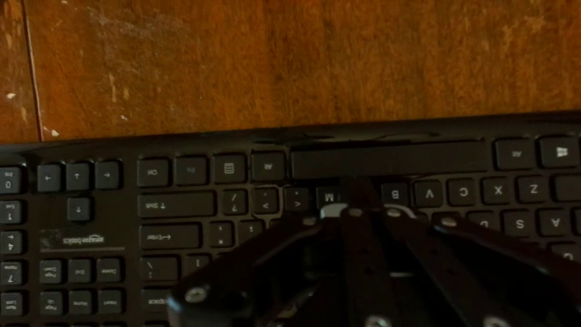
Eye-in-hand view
<question>camera to point (x=133, y=310) distance pls
Report lengths in cm. Reply in plain English.</question>
<answer>Looking through the camera, point (x=133, y=310) is about 20.3 cm away.</answer>
<question>At which pixel can you see the keyboard, and how far away, in cm?</question>
<answer>(x=81, y=227), 20.8 cm</answer>
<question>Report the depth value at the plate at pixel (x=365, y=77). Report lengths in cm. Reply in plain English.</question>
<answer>I can't see the plate here.</answer>
<question>Camera-to-space bar at pixel (x=390, y=159) range? Report lengths in cm. Reply in plain English.</question>
<answer>The photo places the space bar at pixel (x=390, y=159) at a depth of 19.3 cm.</answer>
<question>11 cm — is point (x=395, y=74) closer than that to the camera? (Y/N)</question>
<answer>N</answer>
